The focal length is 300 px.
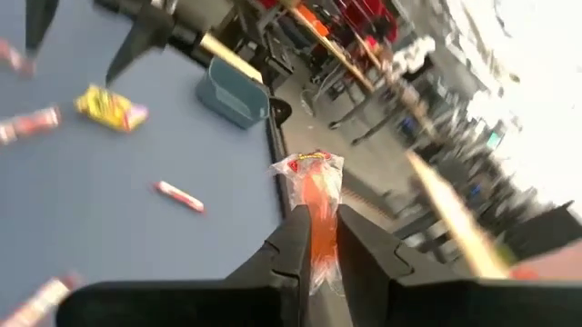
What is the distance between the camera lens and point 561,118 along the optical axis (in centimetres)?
361.2

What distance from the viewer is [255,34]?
2269mm

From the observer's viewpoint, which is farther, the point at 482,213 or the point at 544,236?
the point at 482,213

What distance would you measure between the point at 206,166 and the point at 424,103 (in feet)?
15.184

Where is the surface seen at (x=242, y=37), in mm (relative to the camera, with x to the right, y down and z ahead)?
(-377, -947, 2192)

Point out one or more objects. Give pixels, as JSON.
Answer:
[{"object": "red candy", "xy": [313, 208]}]

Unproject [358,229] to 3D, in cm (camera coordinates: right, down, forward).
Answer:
(1.9, 1.8, 8.4)

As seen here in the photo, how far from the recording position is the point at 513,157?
3.872m

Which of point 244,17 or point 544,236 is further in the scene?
point 544,236

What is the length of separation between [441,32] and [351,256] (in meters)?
5.035

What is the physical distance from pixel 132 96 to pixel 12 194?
0.755 feet

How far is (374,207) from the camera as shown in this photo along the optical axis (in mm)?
3457

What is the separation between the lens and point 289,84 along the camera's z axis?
380.3 cm

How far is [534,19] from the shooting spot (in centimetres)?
361.5

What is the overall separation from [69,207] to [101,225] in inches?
1.41

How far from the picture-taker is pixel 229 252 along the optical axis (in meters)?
0.428

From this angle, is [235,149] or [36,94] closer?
[36,94]

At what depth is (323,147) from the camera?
133.84 inches
